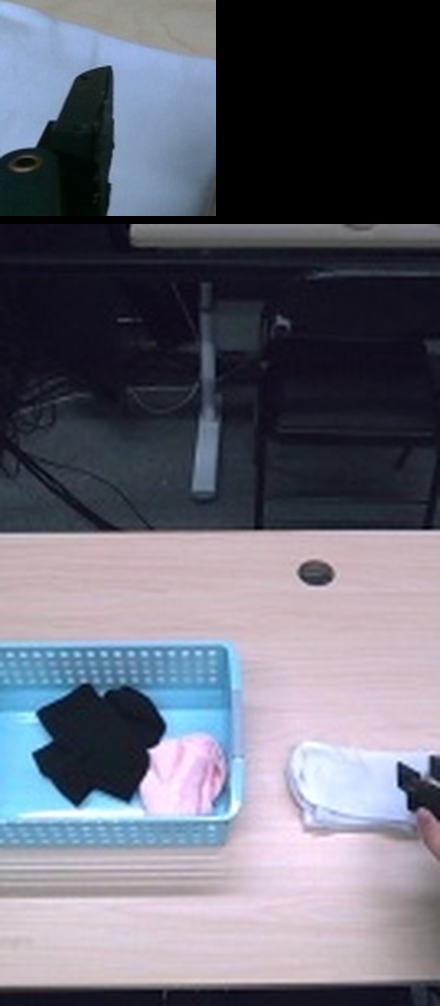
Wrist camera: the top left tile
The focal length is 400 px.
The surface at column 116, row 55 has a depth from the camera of seventeen centimetres.
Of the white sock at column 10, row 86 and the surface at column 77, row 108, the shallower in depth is the surface at column 77, row 108.
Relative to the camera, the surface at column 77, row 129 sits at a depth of seven centimetres.
